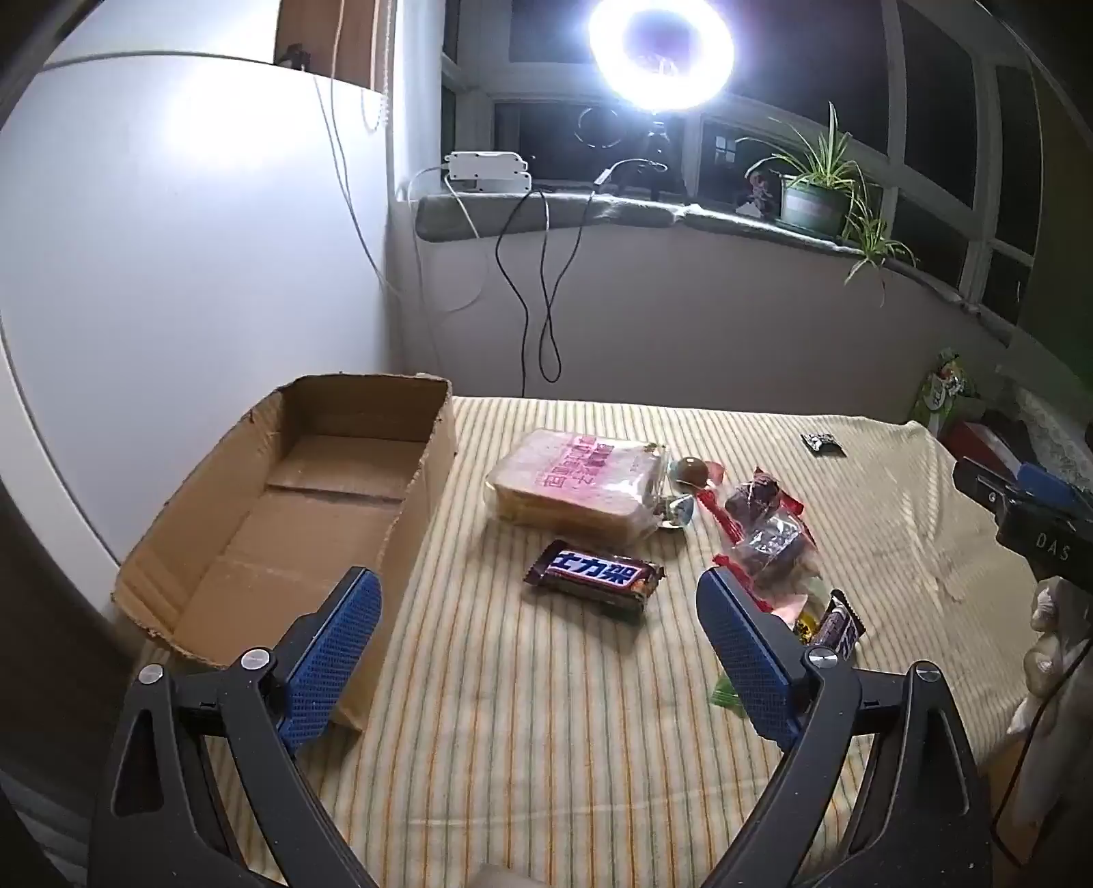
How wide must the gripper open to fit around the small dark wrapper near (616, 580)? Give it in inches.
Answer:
About 1.1 in.
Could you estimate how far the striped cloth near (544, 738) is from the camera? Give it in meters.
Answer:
About 0.173 m.
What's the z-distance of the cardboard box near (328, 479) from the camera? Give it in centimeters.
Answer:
About 31.4 cm.
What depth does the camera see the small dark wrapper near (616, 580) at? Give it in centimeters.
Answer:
About 22.8 cm.
